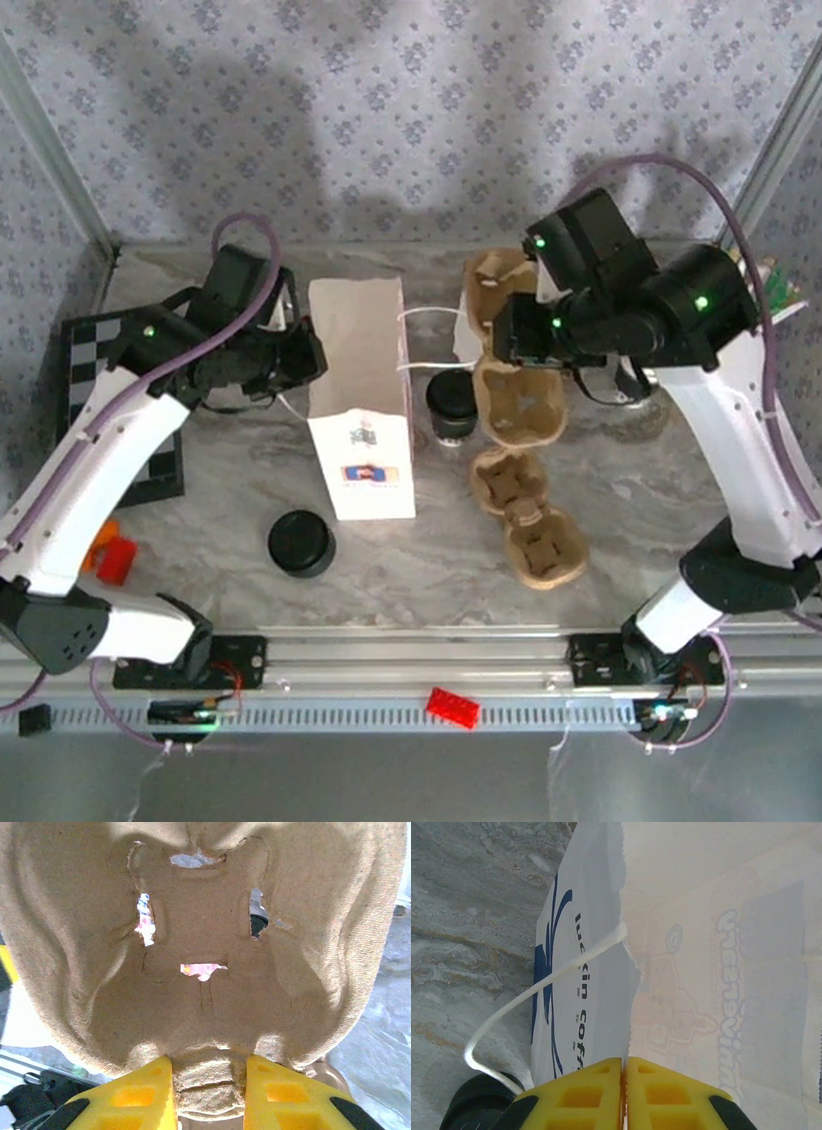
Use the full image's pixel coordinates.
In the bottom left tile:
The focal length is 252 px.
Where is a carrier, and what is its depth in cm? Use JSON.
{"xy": [205, 950], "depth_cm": 10.7}
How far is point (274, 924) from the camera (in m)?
0.10
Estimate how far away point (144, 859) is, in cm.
8.9
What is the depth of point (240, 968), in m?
0.11
